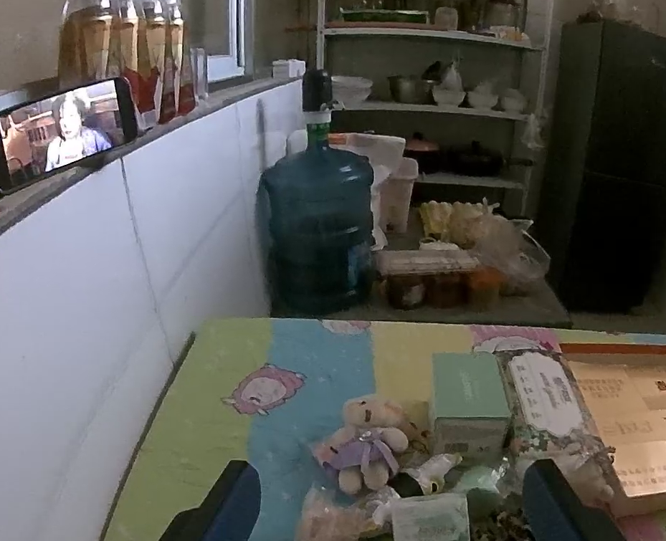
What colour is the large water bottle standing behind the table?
Translucent blue
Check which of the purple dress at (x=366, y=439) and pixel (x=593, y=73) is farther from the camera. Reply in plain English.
Pixel (x=593, y=73) sits farther back.
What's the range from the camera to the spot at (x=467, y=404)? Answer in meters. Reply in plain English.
0.342 meters or so.
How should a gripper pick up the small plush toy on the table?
Gently, around its soft body
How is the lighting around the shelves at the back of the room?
Dim and shadowy
